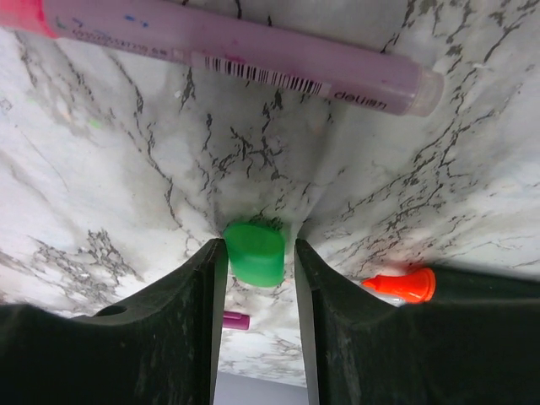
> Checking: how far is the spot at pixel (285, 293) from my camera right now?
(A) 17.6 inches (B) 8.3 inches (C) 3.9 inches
(B) 8.3 inches
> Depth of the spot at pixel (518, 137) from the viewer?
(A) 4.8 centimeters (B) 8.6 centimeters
(B) 8.6 centimeters
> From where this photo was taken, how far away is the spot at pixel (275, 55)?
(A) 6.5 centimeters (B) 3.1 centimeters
(A) 6.5 centimeters
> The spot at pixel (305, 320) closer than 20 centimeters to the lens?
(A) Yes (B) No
(A) Yes
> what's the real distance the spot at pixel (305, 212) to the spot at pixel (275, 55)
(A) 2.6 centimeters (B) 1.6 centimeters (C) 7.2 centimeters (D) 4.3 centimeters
(C) 7.2 centimeters
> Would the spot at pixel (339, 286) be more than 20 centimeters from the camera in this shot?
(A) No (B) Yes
(A) No
